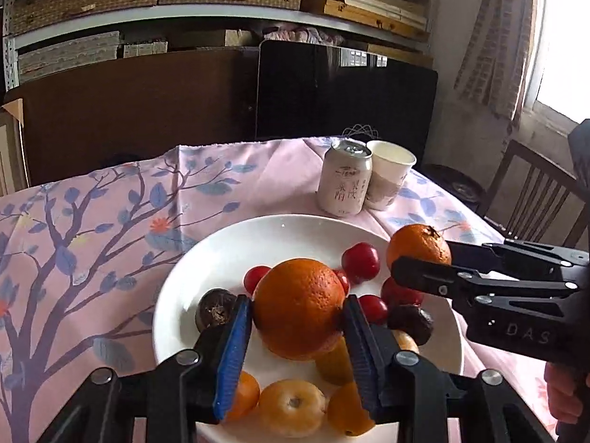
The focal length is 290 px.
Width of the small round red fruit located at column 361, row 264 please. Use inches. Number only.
1.4
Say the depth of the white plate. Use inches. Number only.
10.5
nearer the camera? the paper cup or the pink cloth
pink cloth
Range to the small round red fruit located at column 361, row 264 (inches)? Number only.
10.7
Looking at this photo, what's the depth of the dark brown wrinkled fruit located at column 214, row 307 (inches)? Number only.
8.4
